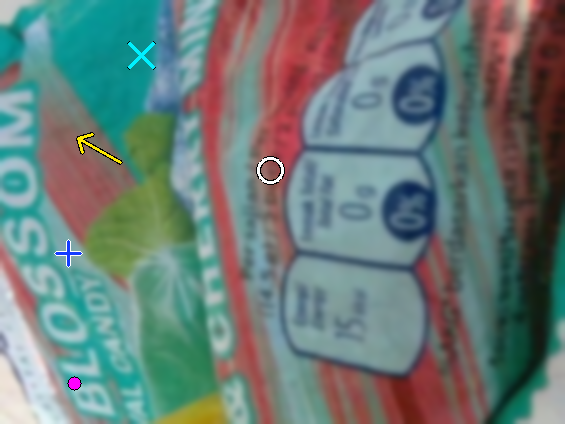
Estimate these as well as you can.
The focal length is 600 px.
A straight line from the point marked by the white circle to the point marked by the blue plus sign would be 4.9 centimeters long.
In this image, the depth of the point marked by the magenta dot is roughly 11.1 centimeters.
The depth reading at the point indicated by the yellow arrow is 9.1 centimeters.
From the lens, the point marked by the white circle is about 6.0 centimeters away.
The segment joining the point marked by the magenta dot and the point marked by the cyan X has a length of 6.1 centimeters.
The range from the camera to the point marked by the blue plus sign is 9.5 centimeters.
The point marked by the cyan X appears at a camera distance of 8.6 centimeters.
